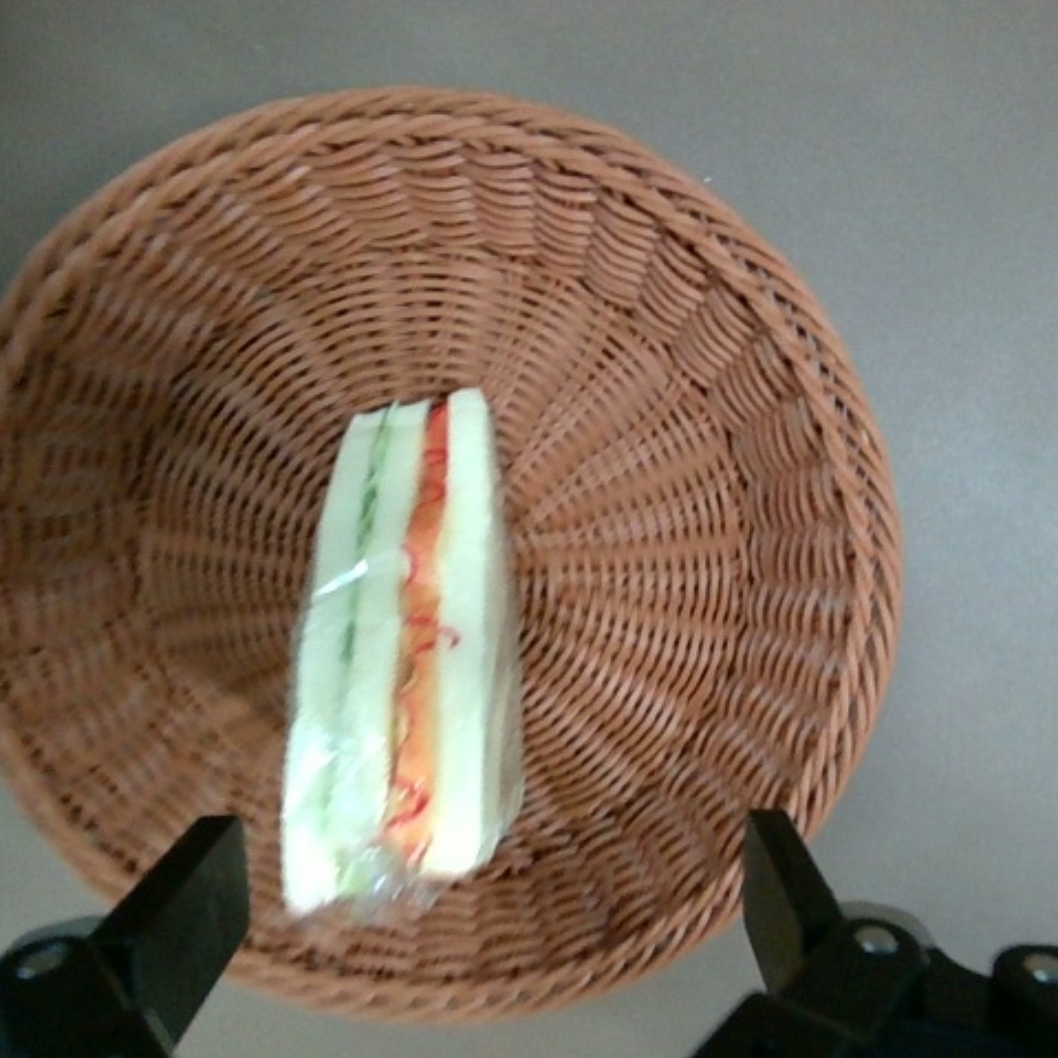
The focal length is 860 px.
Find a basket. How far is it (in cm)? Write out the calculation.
Location: (325, 258)
Opposite edges: (4, 296), (832, 801)
Size in pixels = √((832 − 4)² + (801 − 296)²) = 970 px
True size ≈ 28.7 cm
Depth = focal length × true size ÷ size in pixels = 860 × 28.7 ÷ 970 = 25.4 cm
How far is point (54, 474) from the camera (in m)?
0.269
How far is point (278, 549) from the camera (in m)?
0.296
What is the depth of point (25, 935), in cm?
34.0
